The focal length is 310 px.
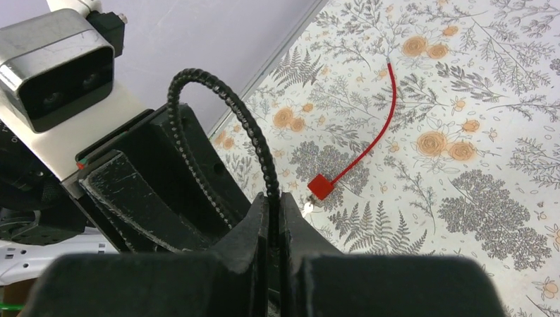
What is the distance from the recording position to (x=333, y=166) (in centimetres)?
51.9

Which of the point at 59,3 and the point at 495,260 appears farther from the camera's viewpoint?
the point at 495,260

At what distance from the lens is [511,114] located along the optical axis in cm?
40.7

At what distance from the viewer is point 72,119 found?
0.150 m

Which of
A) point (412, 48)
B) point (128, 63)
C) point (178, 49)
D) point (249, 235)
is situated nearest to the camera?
point (249, 235)

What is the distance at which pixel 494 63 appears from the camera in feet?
1.448

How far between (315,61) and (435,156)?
0.307 metres

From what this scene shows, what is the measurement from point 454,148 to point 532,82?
5.04 inches

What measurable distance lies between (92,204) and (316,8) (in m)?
0.666

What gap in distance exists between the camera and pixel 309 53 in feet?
2.100

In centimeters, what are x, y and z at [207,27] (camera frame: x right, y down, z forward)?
(-15.4, -27.4, 64.0)

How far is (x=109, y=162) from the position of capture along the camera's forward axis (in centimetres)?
14.0

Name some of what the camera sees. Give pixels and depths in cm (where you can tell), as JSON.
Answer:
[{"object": "beaded black wire", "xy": [247, 120]}, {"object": "red wire", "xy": [380, 135]}, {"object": "red block", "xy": [320, 186], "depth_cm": 49.7}]

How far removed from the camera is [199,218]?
0.629ft

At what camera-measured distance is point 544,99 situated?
1.290 feet

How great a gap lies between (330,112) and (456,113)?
7.96 inches

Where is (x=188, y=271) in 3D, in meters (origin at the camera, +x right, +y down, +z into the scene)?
(-0.010, 0.012, 0.033)

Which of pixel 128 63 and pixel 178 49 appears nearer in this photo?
pixel 128 63
